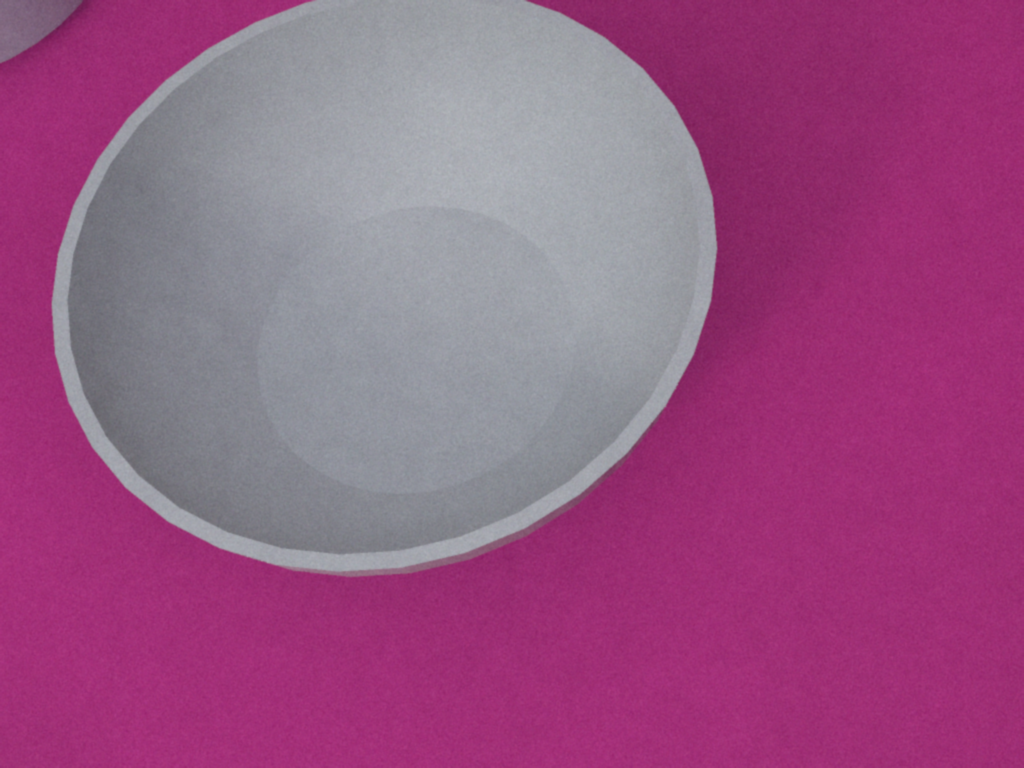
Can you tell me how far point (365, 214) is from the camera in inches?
13.24

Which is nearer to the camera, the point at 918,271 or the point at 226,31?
the point at 918,271

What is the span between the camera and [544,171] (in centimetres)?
32.5

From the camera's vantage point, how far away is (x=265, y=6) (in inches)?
14.65

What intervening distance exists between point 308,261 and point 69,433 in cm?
6.2

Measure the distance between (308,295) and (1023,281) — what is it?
146mm

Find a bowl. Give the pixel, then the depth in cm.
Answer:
[384, 282], 32.9 cm

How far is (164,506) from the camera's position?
271 mm

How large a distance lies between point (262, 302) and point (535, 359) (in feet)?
0.196

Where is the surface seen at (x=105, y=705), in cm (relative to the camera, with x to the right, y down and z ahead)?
(-7.8, 6.2, 30.1)

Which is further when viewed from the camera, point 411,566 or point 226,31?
point 226,31

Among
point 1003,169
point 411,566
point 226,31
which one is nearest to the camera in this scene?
point 411,566

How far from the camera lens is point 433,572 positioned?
0.997 feet

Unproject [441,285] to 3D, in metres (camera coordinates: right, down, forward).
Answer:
(-0.015, -0.021, 0.327)

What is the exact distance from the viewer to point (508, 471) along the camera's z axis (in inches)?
11.95

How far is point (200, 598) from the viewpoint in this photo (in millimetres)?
308

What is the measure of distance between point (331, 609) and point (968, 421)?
12.8cm

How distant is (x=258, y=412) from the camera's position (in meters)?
0.318
